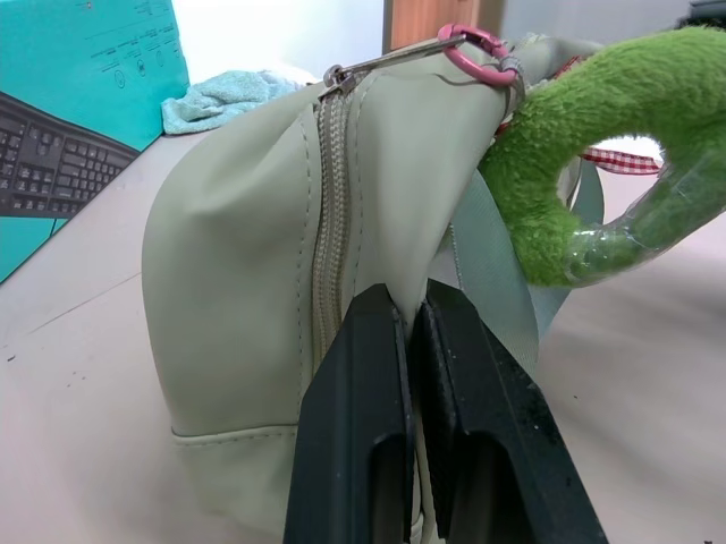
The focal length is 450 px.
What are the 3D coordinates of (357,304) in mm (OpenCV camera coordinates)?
(-1, 6, 87)

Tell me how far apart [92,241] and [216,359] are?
296 mm

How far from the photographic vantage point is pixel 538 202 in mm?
123

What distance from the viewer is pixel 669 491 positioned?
0.191m

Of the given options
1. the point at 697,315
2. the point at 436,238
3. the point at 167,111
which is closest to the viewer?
the point at 436,238

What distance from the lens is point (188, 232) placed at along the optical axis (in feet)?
0.350

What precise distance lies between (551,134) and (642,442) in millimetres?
174

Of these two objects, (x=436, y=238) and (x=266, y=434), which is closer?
(x=436, y=238)

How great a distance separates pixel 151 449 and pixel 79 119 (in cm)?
32.7

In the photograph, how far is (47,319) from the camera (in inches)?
10.91

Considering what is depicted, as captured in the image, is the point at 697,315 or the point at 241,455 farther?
the point at 697,315

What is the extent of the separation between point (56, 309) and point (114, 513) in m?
0.161

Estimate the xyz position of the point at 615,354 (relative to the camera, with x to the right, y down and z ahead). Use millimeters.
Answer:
(147, 48, 258)

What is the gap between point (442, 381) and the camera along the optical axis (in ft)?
0.215

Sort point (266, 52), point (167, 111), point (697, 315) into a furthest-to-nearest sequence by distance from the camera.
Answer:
1. point (266, 52)
2. point (167, 111)
3. point (697, 315)

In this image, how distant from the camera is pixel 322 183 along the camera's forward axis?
10.4 centimetres

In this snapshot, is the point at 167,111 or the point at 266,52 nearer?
the point at 167,111

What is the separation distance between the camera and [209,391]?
120mm

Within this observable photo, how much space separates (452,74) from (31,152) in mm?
357

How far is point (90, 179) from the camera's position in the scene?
1.316 feet

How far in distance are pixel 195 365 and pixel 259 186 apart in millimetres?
51

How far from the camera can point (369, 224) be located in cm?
10.2

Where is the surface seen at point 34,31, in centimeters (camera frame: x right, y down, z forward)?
(-25.9, -18.9, 34.2)
